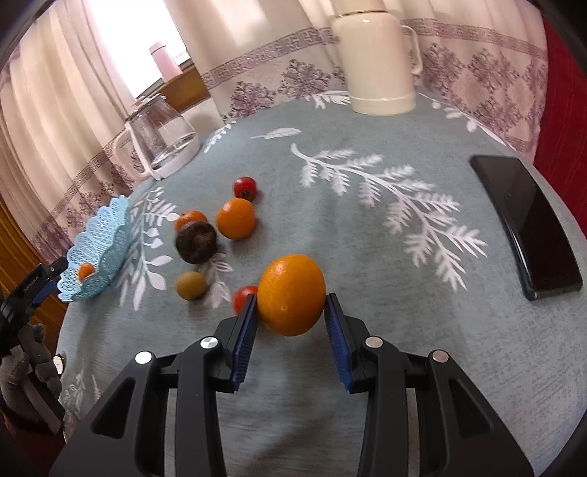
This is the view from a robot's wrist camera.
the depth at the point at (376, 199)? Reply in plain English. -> The point at (376, 199) sits about 188 mm away.
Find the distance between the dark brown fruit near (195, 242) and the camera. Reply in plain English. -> 197 mm, roughly.
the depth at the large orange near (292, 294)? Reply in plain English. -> Close to 104 mm.
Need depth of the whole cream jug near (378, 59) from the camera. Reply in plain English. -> It's 240 mm away.
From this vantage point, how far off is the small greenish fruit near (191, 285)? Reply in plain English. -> Around 175 mm.
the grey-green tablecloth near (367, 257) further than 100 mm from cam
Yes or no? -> yes
